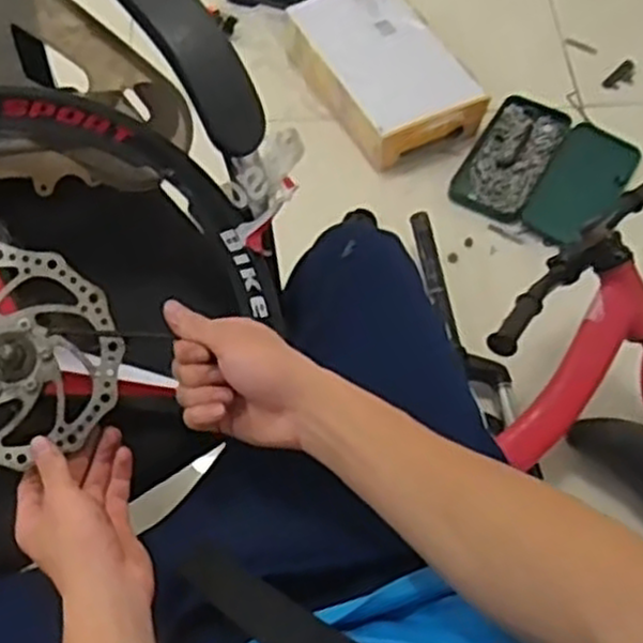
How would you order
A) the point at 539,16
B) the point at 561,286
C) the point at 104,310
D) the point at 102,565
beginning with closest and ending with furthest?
the point at 102,565 → the point at 104,310 → the point at 561,286 → the point at 539,16

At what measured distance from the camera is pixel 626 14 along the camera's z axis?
1663 millimetres

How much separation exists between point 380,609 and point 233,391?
16.9 centimetres

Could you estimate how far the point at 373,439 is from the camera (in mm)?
468

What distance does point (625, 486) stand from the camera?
1.079 m

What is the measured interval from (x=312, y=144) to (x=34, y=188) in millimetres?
681

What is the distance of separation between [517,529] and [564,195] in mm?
1193

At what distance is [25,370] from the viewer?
52.8cm

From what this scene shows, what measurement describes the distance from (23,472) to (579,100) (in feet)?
4.160

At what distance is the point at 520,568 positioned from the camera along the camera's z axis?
1.322 ft

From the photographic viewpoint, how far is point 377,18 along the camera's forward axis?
4.888 feet

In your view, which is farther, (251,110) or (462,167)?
(462,167)

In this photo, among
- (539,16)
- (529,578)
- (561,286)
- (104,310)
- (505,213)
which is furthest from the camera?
(539,16)

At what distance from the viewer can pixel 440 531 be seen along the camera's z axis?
43.3cm

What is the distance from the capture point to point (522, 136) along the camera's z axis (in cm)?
144.3

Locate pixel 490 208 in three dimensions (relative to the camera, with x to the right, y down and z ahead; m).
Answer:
(0.268, -0.179, 1.374)

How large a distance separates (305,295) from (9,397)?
0.279 m

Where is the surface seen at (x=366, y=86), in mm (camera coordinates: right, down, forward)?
(70, -401, 1451)

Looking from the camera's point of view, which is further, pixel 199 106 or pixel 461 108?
pixel 461 108

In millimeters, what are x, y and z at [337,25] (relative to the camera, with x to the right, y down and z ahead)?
(20, -520, 1496)

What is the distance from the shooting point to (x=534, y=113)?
1.472 meters

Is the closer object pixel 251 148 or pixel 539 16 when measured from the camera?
pixel 251 148

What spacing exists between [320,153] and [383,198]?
12.8cm
